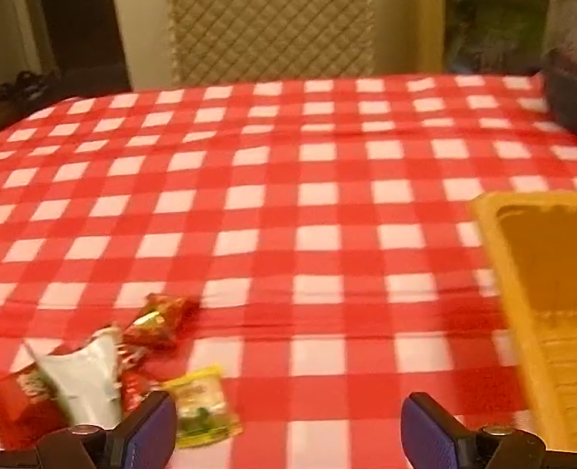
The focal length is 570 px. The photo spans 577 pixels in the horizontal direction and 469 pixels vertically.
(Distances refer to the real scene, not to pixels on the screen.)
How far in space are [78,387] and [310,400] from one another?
11.2 cm

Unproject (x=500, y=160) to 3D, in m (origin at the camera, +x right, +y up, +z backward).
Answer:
(0.171, 0.061, -0.445)

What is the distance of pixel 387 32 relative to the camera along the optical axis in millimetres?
1308

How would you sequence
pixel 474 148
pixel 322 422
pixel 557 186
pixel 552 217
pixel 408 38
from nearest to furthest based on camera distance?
pixel 322 422 < pixel 552 217 < pixel 557 186 < pixel 474 148 < pixel 408 38

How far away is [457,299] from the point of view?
1.055 feet

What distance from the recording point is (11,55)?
2.78m

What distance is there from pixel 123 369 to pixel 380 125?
33.8 cm

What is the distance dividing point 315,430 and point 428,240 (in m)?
0.17

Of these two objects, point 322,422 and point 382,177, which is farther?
point 382,177

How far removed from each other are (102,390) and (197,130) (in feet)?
1.10

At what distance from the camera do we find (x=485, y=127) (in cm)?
49.5

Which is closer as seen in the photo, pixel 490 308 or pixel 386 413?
pixel 386 413

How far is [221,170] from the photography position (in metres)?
0.46

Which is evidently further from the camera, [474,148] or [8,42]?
[8,42]

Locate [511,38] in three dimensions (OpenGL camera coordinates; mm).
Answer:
(534, 476, -1267)

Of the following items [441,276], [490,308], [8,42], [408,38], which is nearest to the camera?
[490,308]

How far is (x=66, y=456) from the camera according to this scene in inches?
3.22

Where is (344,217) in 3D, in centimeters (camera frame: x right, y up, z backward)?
(3.9, 1.2, -40.3)

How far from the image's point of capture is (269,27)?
1126mm

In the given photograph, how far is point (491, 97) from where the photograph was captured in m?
0.56

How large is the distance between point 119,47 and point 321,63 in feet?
7.27

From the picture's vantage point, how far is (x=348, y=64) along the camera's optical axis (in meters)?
1.15

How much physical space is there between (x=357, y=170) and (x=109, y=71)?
9.558 ft
